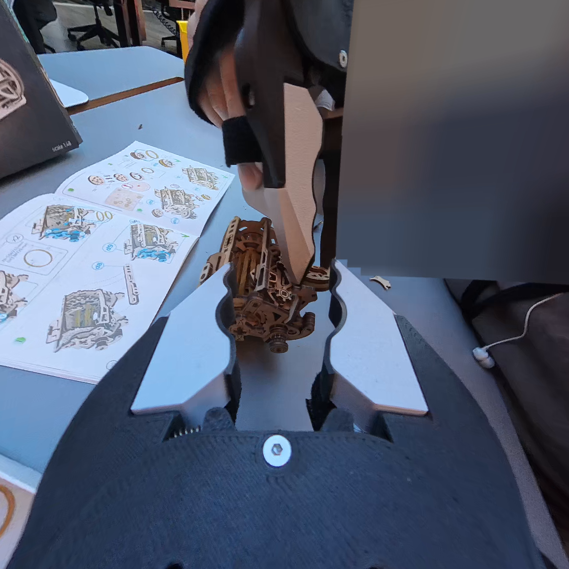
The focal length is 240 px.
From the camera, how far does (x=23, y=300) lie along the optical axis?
0.166 meters

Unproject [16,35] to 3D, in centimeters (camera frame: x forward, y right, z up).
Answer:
(20.7, -23.2, 21.6)

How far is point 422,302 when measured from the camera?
0.951 ft

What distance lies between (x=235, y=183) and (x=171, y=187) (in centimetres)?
8.8

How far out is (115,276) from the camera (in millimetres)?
195

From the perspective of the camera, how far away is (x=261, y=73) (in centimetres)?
9.2

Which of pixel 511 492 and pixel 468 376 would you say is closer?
pixel 511 492

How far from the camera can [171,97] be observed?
47.0 cm

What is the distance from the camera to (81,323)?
0.549ft

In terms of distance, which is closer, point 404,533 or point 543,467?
point 404,533

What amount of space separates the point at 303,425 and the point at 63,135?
37.0 centimetres

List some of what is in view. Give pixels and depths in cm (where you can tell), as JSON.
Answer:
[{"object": "earphone cable", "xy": [483, 360]}, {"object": "open instruction booklet", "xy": [108, 246], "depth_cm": 20.8}, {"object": "grey table", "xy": [138, 123], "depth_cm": 36.7}, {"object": "brown wooden gear model", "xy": [265, 295], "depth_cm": 14.5}, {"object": "dark kit box", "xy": [24, 92], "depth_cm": 21.9}]

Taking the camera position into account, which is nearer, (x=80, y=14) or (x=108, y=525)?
(x=108, y=525)

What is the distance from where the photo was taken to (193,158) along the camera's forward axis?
1.144 ft

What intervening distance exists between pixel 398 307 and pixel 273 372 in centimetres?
16.9

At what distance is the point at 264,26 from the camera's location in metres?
0.087

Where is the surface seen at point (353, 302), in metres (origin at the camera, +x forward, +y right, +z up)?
(0.098, 0.028, -0.007)

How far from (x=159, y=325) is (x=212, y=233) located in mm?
191
